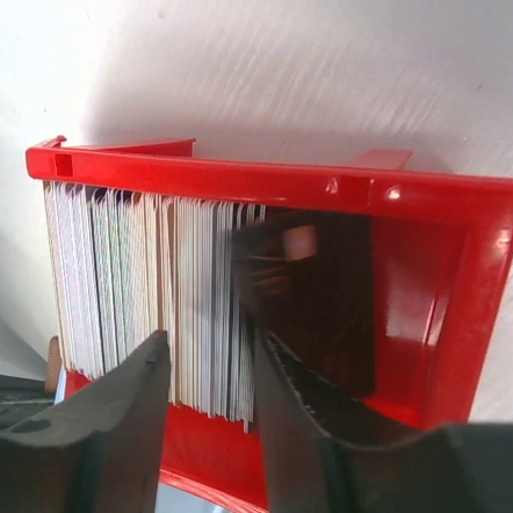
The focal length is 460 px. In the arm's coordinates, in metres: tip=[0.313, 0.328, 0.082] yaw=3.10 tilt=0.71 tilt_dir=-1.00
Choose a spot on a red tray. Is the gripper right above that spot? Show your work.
Red tray: pixel (284, 186)
Spot straight below the gripper: (220, 329)
Offset right in the image ≈ 0.026 m
Offset up in the image ≈ 0.051 m
Image right, in the arm's axes = (cos(yaw), sin(yaw)) = (cos(3.10), sin(3.10)) = (-0.999, 0.042)
Image up, in the arm's axes = (-sin(yaw), cos(yaw)) = (-0.042, -0.999)
Move = offset right × image right + offset up × image up = 0.026 × (-0.999, 0.042) + 0.051 × (-0.042, -0.999) = (-0.028, -0.050) m
Goal = tip + move = (0.313, 0.328) + (-0.028, -0.050) = (0.285, 0.278) m
Length of the move = √((-0.028)² + (-0.050)²) = 0.057 m
Lined up (within 0.02 m)? 0.057 ≥ 0.02, so no
